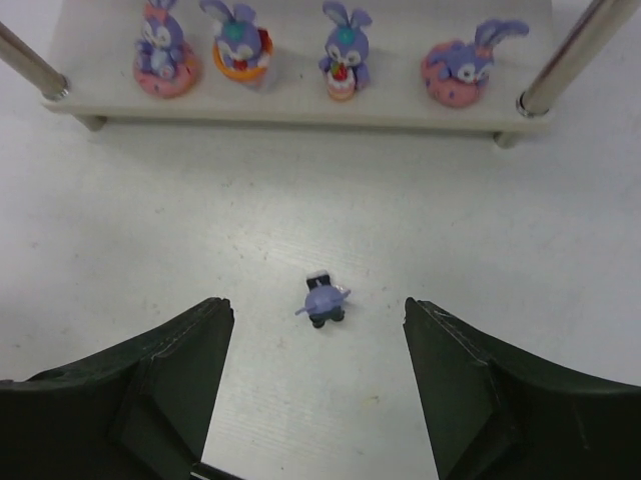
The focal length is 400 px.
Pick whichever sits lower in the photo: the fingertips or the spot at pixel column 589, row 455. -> The spot at pixel column 589, row 455
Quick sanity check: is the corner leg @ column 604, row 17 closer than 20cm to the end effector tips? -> No
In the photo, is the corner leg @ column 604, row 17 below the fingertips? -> No
